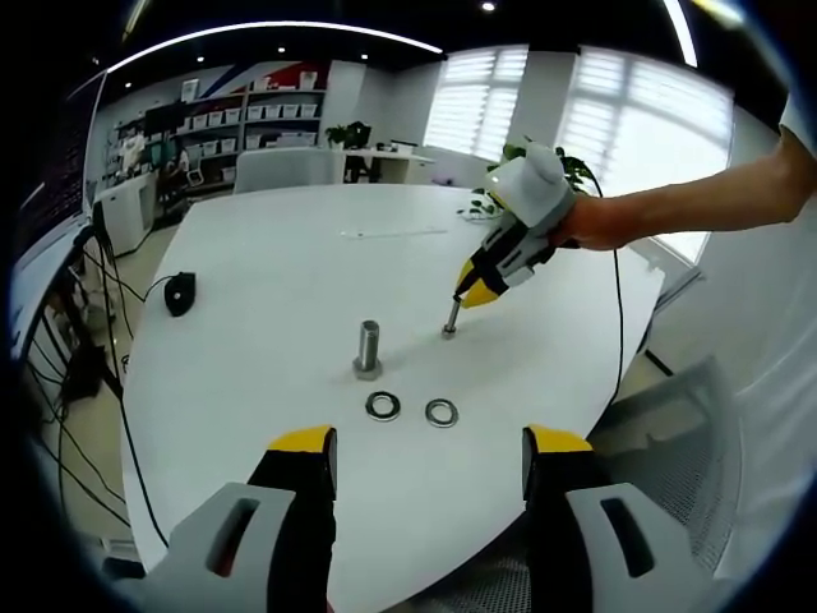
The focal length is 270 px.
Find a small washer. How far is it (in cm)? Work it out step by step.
Pixel: (392, 399)
Endpoints: (365, 406), (400, 406)
Span in the image = 400 - 365 = 35 px
Actual span ≈ 3.6 cm
Distance = focal length × actual span / span in the image = 270 × 3.6 / 35 = 27.8 cm
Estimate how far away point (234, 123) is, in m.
2.665
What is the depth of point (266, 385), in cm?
25.1
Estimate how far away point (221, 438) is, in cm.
18.5
